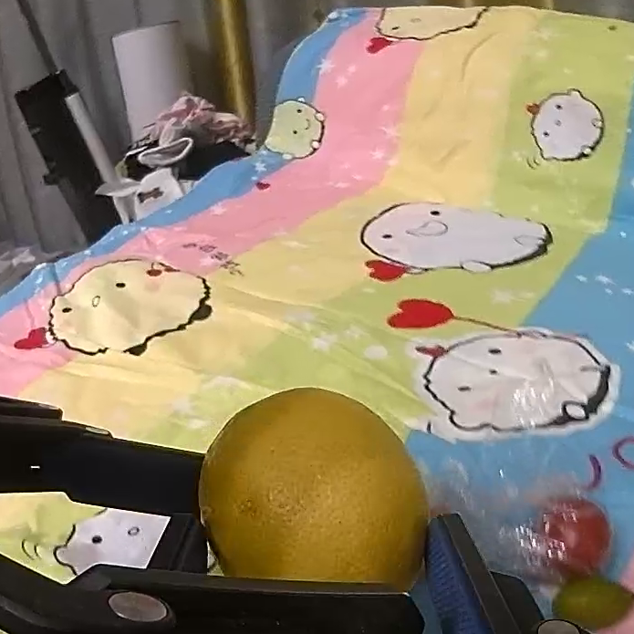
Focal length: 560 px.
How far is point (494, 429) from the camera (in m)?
0.264
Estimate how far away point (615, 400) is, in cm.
26.7
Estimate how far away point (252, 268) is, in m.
0.449
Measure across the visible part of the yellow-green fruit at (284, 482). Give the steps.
Physical size ≈ 4.6 cm
Edge pixels: (201, 477), (424, 493)
Size in the image = sqrt((424 - 201)^2 + (493 - 477)^2) = 224 px
